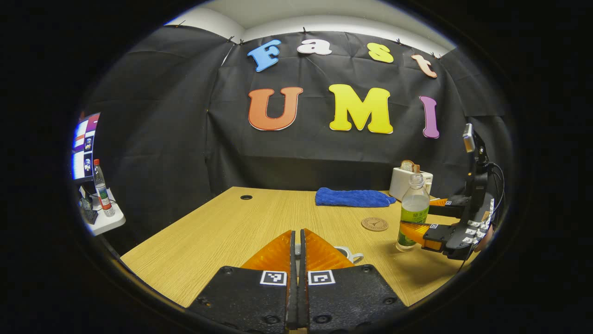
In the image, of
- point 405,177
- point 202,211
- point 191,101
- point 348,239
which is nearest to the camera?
point 348,239

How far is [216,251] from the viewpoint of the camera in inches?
9.64

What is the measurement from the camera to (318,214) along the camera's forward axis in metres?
0.481

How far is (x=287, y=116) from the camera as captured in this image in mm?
712

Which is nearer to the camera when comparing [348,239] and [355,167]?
[348,239]

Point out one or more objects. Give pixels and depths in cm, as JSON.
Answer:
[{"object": "white toaster", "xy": [400, 183], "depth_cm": 55.4}, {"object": "blue cloth", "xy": [354, 197], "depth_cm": 58.2}, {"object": "round coaster", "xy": [375, 224], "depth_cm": 38.1}]

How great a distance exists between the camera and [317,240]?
0.394 ft

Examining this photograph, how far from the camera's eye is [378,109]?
62.1 centimetres

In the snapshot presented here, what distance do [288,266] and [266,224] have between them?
348mm

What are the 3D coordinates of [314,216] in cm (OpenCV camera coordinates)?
(5.7, 16.9, 46.9)

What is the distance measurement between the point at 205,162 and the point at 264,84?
625 millimetres

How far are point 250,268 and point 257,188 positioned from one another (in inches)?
28.75

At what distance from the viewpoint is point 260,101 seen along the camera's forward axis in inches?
28.58

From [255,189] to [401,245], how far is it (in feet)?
2.248

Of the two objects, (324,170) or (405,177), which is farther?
(324,170)

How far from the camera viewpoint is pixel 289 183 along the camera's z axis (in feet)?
2.449

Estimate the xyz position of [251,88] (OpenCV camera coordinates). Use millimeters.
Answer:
(-270, -561, 724)

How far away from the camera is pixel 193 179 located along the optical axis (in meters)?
0.685
